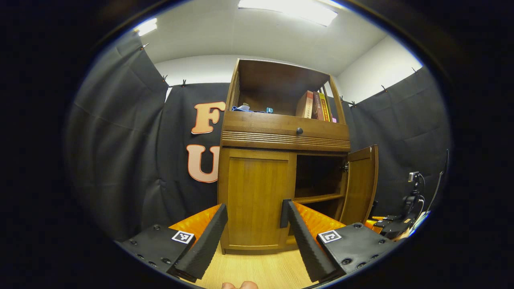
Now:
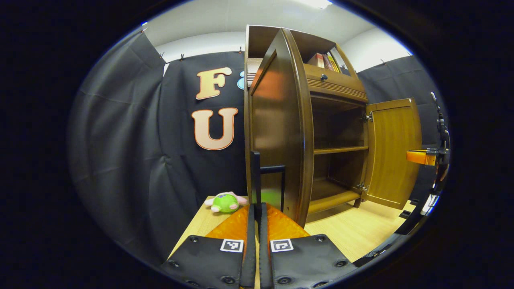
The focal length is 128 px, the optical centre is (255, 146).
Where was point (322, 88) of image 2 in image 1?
[295, 144]
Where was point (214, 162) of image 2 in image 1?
[203, 192]
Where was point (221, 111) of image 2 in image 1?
[212, 149]
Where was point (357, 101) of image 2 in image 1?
[335, 152]
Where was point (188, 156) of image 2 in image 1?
[181, 182]
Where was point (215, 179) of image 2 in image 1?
[203, 205]
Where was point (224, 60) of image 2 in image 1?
[222, 92]
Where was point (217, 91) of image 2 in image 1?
[211, 128]
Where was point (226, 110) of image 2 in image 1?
[216, 149]
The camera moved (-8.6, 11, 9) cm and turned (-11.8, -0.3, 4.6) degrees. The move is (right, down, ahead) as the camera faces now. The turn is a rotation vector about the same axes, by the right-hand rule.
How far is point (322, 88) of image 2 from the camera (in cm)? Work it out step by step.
In image 1: (295, 144)
Lens distortion: too large to triangulate
Estimated depth ≈ 35.3 cm
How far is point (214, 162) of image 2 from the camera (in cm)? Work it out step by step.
In image 1: (203, 192)
Lens distortion: too large to triangulate
Estimated depth ≈ 85.1 cm
